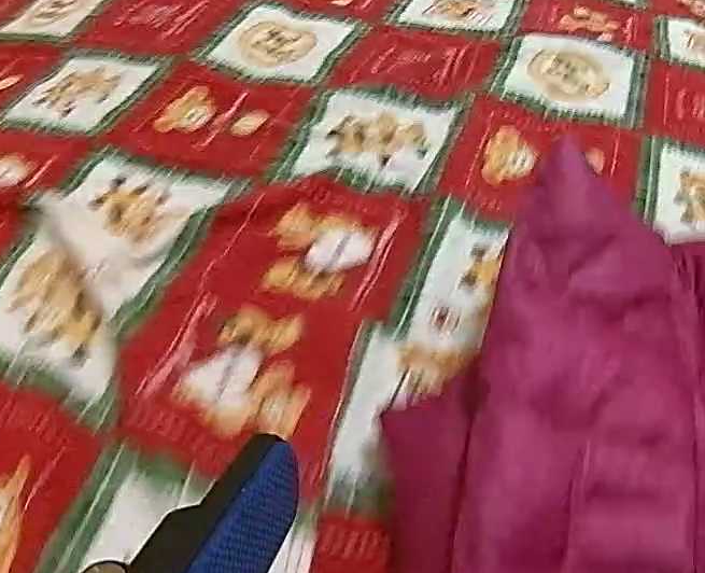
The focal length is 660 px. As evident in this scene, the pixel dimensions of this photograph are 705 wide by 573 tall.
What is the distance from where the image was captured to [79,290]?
261 mm

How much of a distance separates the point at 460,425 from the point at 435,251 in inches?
3.69

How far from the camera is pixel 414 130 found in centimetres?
33.9

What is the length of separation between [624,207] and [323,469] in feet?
0.561

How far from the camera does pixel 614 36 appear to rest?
41.4 cm

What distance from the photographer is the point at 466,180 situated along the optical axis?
311 millimetres

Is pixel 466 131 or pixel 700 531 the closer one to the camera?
pixel 700 531

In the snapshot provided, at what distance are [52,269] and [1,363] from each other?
0.161 feet

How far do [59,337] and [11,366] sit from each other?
0.076 feet

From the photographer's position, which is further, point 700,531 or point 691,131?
point 691,131

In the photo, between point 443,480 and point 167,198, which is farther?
point 167,198

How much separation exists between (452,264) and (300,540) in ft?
0.426

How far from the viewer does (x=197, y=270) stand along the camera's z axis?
27.4cm

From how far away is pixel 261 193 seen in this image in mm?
307

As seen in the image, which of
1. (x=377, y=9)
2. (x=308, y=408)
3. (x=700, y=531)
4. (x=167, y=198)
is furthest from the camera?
(x=377, y=9)

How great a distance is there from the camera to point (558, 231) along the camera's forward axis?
0.261 meters

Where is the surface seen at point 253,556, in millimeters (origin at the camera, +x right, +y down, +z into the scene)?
(-17, 41, 99)

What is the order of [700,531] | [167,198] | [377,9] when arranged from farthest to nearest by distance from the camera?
1. [377,9]
2. [167,198]
3. [700,531]

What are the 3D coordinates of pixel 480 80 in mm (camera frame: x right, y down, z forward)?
(70, -119, 371)

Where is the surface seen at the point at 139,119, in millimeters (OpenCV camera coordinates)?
(-120, -87, 348)

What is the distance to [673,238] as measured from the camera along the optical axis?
0.281m

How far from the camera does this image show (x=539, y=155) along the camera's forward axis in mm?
321

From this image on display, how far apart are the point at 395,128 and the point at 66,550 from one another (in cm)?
25.0
